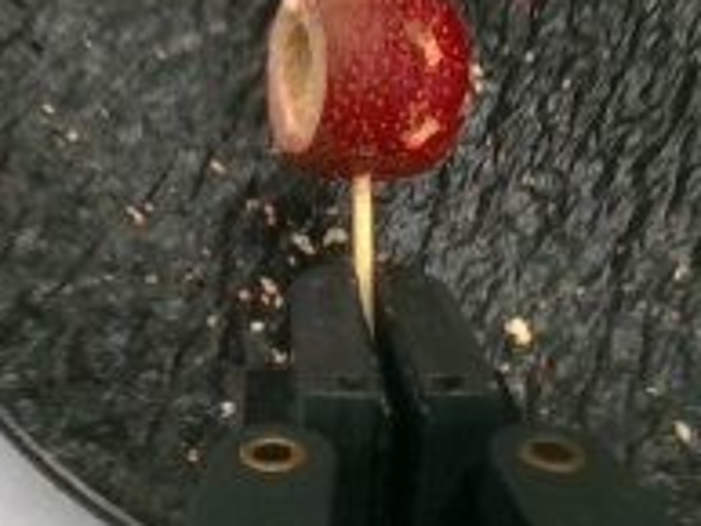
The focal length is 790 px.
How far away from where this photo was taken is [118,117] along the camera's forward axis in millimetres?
136

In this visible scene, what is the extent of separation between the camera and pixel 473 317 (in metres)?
0.14

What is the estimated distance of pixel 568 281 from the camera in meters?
0.14

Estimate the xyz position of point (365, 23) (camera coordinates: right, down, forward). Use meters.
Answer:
(0.001, -0.028, 0.093)

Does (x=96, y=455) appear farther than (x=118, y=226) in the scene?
No

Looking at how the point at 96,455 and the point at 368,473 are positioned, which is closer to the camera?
the point at 368,473

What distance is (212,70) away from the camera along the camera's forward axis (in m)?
0.14

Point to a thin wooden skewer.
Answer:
(365, 259)

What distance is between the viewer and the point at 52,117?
132mm

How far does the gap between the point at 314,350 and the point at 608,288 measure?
0.08 metres

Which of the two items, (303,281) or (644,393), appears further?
(644,393)

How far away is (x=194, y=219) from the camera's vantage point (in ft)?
0.43

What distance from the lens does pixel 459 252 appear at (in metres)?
0.14

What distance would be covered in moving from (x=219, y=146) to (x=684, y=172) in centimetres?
8.7

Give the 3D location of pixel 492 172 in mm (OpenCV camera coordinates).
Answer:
(26, -17, 149)

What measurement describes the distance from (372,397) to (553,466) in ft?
0.06

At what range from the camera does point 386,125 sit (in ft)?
0.31
